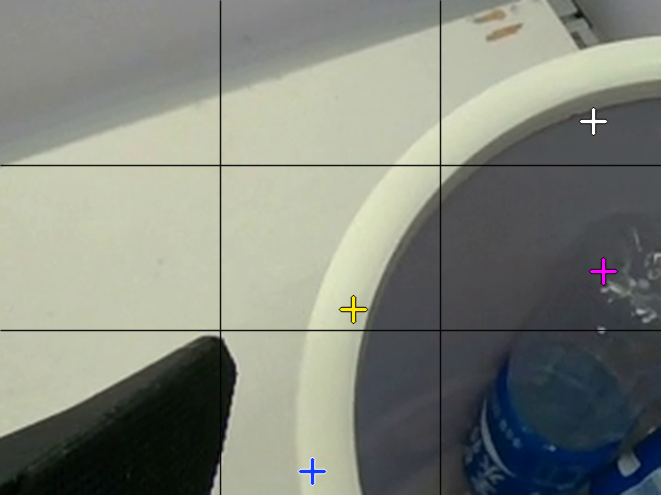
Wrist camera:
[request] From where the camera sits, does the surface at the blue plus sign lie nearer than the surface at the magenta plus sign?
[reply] yep
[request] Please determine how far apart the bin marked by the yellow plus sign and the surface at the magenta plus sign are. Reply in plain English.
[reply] The segment joining the bin marked by the yellow plus sign and the surface at the magenta plus sign has a length of 12.7 centimeters.
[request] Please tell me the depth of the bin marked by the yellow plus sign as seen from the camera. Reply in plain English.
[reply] The picture puts the bin marked by the yellow plus sign at a depth of 25.5 centimeters.
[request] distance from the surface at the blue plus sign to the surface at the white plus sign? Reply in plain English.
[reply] The surface at the blue plus sign and the surface at the white plus sign sit about 15.1 centimeters from each other.
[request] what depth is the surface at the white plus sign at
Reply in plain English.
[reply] The camera is separated from the surface at the white plus sign by 29.6 centimeters.
